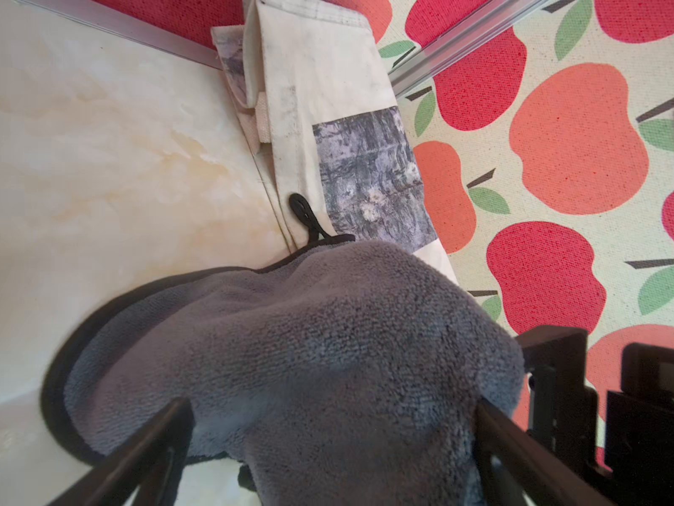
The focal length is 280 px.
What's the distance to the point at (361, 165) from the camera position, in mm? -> 323 mm
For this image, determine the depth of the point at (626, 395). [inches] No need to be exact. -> 4 in
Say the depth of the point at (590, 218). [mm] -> 404 mm
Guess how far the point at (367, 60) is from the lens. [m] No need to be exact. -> 0.31 m
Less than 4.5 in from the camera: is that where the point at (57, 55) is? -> no
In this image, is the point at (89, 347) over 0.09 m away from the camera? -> yes
